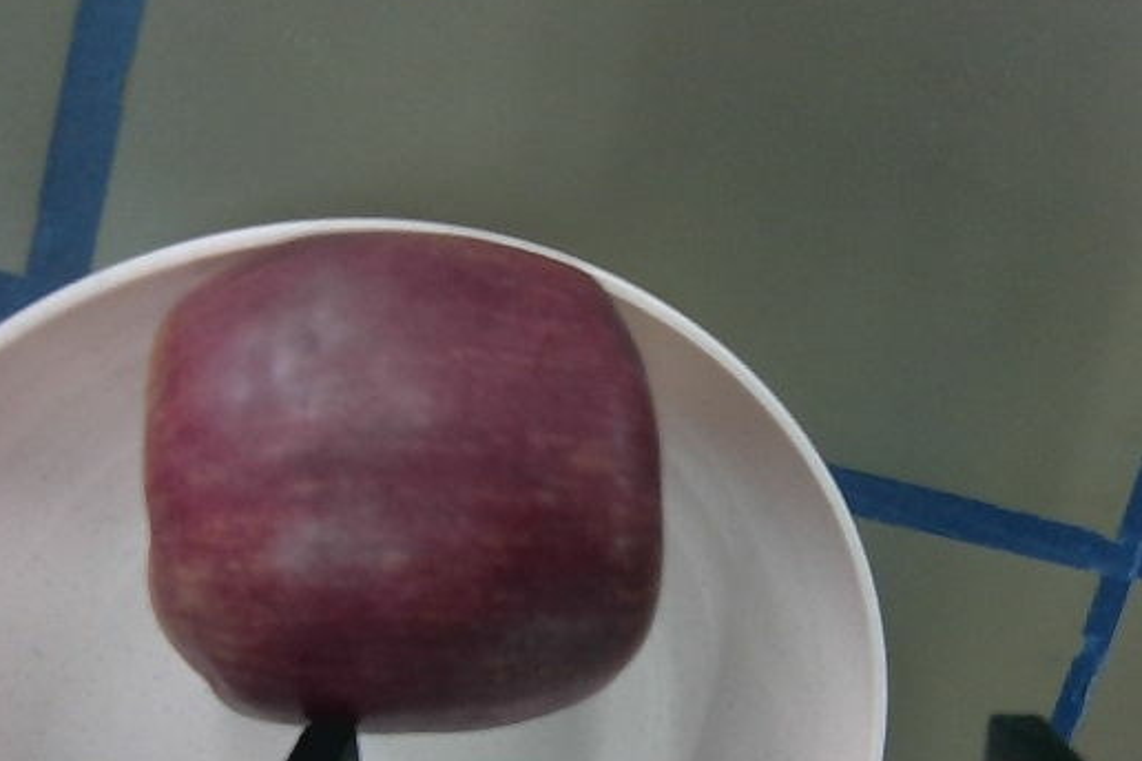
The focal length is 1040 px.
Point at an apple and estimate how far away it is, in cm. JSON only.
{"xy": [403, 459], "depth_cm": 13.2}
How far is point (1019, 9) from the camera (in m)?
0.215
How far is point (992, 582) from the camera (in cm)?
24.5
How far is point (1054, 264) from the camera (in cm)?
23.1
